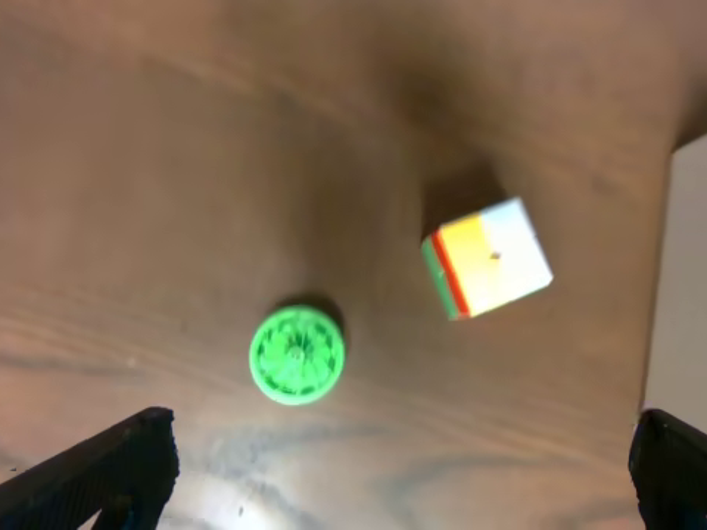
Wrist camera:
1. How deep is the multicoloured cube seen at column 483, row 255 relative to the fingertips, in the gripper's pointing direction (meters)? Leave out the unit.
0.160
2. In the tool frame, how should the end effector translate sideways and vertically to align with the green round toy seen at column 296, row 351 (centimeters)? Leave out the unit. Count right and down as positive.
(-5.3, +8.2)
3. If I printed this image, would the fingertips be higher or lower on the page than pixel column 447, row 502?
higher
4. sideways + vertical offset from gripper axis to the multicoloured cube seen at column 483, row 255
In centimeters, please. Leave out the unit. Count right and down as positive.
(+4.7, +3.4)
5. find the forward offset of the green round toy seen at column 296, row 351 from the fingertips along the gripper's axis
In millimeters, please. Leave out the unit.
140
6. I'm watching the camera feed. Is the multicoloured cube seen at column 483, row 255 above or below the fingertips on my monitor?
above
